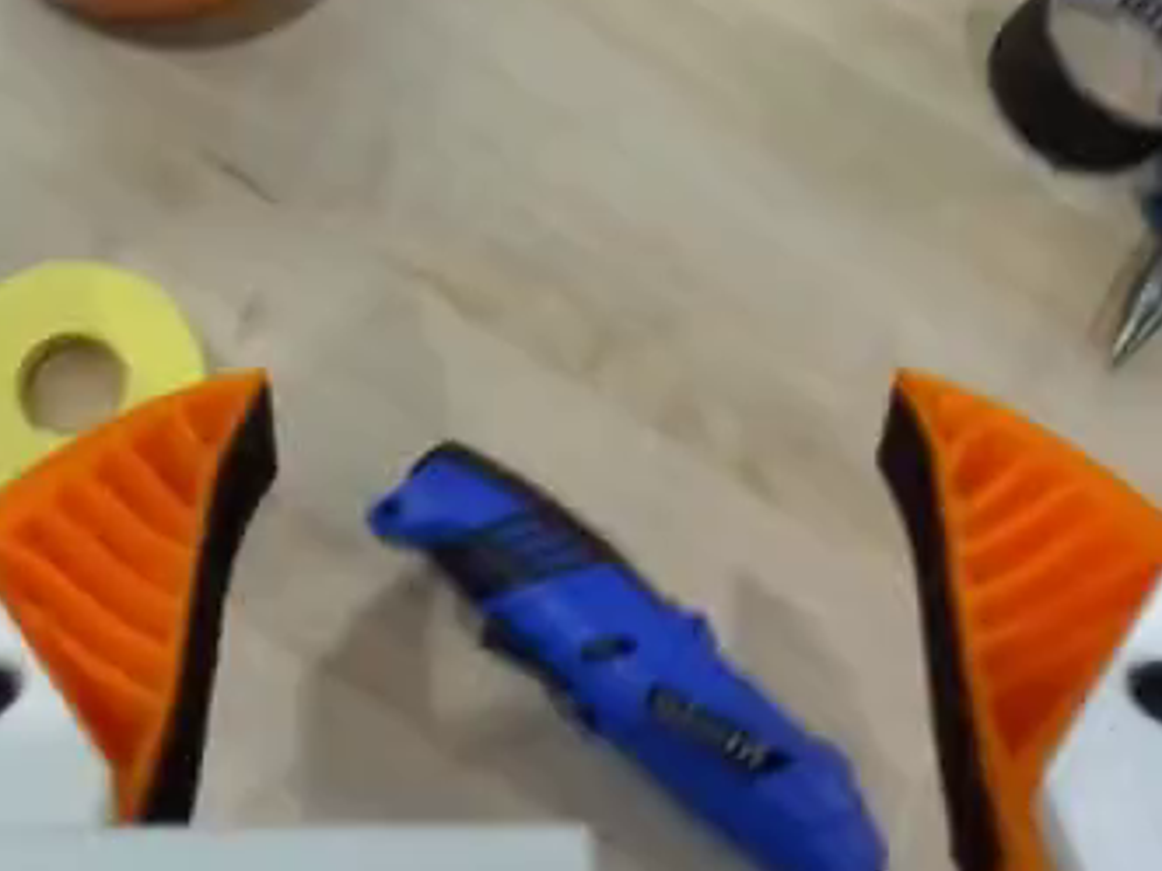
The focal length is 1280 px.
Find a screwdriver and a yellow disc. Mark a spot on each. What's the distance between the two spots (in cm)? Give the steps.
Screwdriver: at (621, 652), depth ≈ 42.1 cm
Yellow disc: at (61, 302), depth ≈ 44.6 cm
Difference in the image plane ≈ 22.5 cm
Depth difference = 44.6 - 42.1 = 2.5 cm
Distance = √(difference in the image plane² + depth difference²) = √(22.5² + 2.5²) = 22.6 cm
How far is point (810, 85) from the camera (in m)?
0.534
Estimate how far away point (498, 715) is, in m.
0.448
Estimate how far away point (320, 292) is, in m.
0.478
